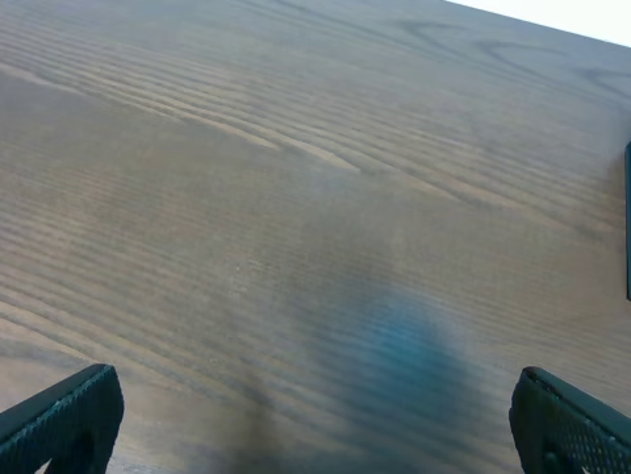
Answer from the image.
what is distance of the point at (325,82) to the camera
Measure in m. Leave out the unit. 0.38
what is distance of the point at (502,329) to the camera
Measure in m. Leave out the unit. 0.25
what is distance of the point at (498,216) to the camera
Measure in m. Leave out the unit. 0.30
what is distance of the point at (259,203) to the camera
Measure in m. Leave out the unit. 0.28
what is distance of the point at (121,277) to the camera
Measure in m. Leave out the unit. 0.23
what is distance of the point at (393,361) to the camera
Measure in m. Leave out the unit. 0.22
